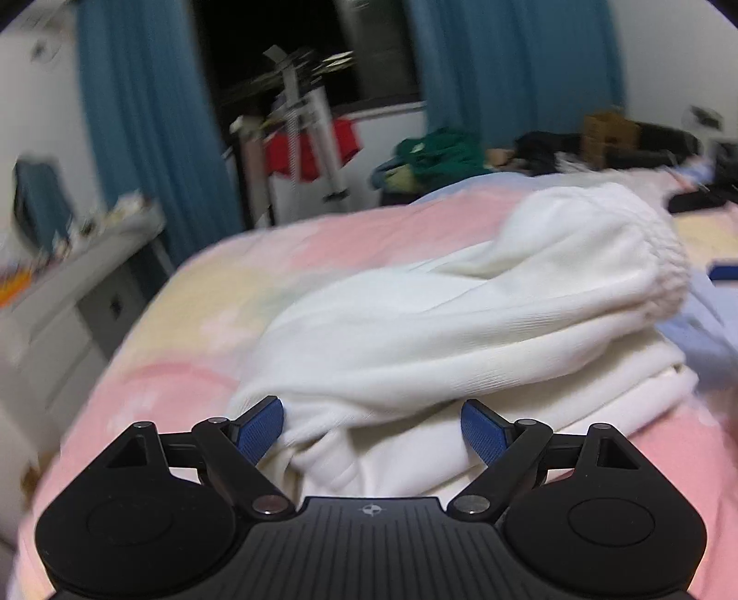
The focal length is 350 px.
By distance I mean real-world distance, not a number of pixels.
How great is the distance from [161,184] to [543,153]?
6.971 ft

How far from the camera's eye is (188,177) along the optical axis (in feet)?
5.75

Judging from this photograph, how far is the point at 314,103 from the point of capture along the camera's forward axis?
3.828 feet

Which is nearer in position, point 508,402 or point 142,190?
point 508,402

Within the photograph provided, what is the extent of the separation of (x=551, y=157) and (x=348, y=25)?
4.587 ft

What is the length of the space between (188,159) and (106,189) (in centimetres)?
68.6

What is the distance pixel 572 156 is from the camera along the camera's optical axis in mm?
1479

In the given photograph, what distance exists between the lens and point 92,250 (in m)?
1.14

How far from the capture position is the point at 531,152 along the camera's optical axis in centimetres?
134.0

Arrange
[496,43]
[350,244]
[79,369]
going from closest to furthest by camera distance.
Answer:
[350,244] → [79,369] → [496,43]

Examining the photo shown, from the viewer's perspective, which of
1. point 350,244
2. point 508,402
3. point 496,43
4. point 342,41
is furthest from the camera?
point 342,41

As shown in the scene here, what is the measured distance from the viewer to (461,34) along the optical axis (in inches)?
51.49

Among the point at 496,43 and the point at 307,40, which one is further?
the point at 307,40

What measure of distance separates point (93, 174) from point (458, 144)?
7.308 ft

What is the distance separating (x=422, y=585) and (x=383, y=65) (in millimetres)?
2241

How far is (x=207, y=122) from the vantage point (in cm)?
159.3

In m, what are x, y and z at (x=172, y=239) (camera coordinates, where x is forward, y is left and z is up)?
(1.922, 1.268, 0.544)

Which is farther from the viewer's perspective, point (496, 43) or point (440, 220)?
point (496, 43)

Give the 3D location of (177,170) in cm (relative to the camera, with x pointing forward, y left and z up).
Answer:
(173.9, 118.4, 94.3)

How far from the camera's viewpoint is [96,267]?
3.809 feet

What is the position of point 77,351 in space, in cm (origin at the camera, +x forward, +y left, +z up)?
(96.2, 110.4, -10.1)

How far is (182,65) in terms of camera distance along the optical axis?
4.555 feet

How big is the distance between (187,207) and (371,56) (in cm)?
144.3
